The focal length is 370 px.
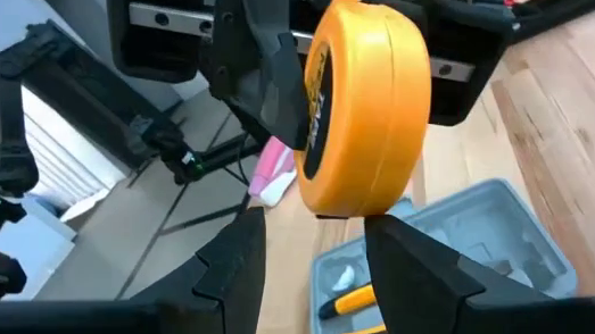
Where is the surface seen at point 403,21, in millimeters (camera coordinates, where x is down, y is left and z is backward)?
(-37, -27, -93)

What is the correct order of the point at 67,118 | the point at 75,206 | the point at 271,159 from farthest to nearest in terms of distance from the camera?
1. the point at 75,206
2. the point at 67,118
3. the point at 271,159

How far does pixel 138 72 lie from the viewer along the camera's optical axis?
0.18 meters

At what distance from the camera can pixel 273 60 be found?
0.13 meters

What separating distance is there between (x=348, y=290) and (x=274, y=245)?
0.523 feet

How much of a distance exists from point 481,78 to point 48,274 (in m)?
4.43

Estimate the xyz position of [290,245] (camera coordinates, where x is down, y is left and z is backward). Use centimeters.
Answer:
(10.2, 0.9, -47.8)

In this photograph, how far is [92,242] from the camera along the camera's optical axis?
3.75 m

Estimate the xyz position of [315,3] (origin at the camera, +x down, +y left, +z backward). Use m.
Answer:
(-0.077, -0.009, -0.172)

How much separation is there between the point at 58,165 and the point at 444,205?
4.79 meters

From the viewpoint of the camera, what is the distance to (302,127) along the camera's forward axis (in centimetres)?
11.7

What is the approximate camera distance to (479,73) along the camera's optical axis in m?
0.19

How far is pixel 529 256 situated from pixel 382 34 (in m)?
0.26

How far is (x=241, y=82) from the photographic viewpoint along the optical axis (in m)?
0.17

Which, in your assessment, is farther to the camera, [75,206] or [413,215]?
[75,206]

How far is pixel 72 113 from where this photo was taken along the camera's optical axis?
12.634ft

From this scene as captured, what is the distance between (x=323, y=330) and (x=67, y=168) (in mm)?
4722

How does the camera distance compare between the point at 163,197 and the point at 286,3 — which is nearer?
the point at 286,3

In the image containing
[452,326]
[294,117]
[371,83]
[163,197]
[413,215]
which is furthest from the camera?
[163,197]

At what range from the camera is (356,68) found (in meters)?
0.08

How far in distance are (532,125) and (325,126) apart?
378 millimetres

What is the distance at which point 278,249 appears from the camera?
1.602 feet

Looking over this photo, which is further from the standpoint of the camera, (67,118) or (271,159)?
(67,118)
